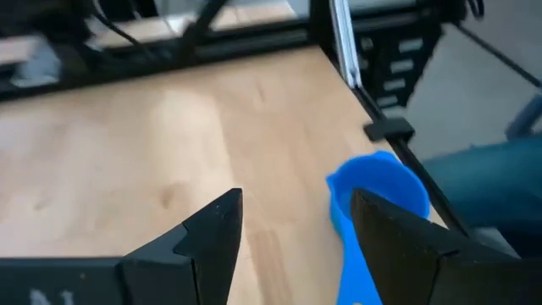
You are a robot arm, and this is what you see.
What's the sideways correction so the jaws line up with the blue measuring cup at column 375, row 173? 8.4 centimeters right
How far to go forward till I'm level with the blue measuring cup at column 375, row 173? 13.6 centimeters
